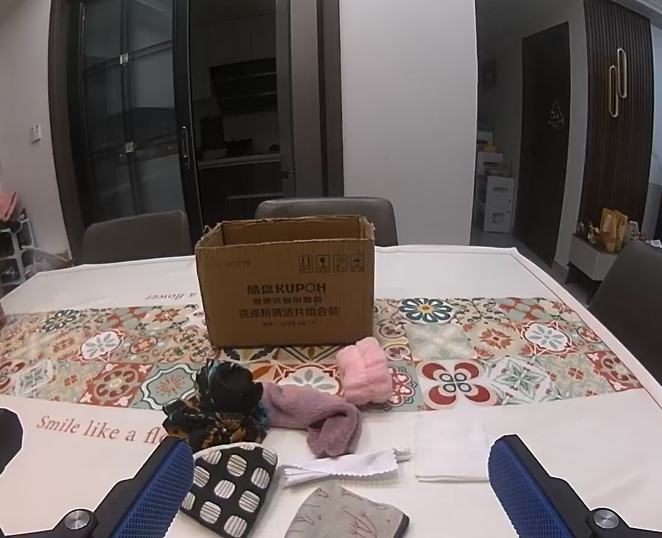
which is nearer, the spot at (438,478) or the spot at (268,228)
[1] the spot at (268,228)
[2] the spot at (438,478)
2
what depth is the open cardboard box seen at (286,290) at
[1] 493mm
[2] 825mm
1
Is it the pink fuzzy roll seen at (364,370) or the folded white square seen at (449,449) that's closer to the camera?
[1] the folded white square
[2] the pink fuzzy roll
1
How far off is the dark patterned scarf seen at (215,409) from whoever took this picture?
[1] 1320mm
[2] 681mm
[3] 2557mm
[4] 351mm
4
Farther one, the black-and-white spotted pouch seen at (228,489) or the spot at (271,93)?
[1] the spot at (271,93)
[2] the black-and-white spotted pouch seen at (228,489)
1
Of the two, the mauve fuzzy sock seen at (316,413) and the white cloth seen at (345,467), which one is farther back?
[1] the white cloth
[2] the mauve fuzzy sock
2
